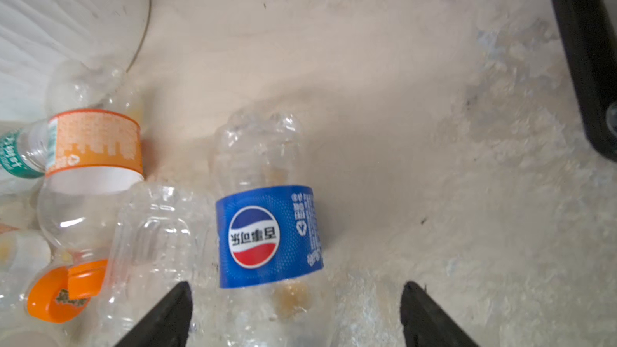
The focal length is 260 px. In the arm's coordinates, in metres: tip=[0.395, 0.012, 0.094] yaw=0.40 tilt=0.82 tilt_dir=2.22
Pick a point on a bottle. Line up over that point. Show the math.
Bottle: at (281, 269)
Spot straight below the gripper: (326, 279)
Offset right in the image ≈ -0.014 m
Offset up in the image ≈ 0.009 m
Image right, in the arm's axes = (cos(yaw), sin(yaw)) = (cos(0.40), sin(0.40)) = (0.921, 0.389)
Image up, in the arm's axes = (-sin(yaw), cos(yaw)) = (-0.389, 0.921)
Move = offset right × image right + offset up × image up = -0.014 × (0.921, 0.389) + 0.009 × (-0.389, 0.921) = (-0.016, 0.003) m
Goal = tip + move = (0.395, 0.012) + (-0.016, 0.003) = (0.379, 0.015) m
Length of the move = √((-0.016)² + 0.003²) = 0.016 m
Lined up to begin with (within 0.02 m)? 0.016 < 0.02, so yes
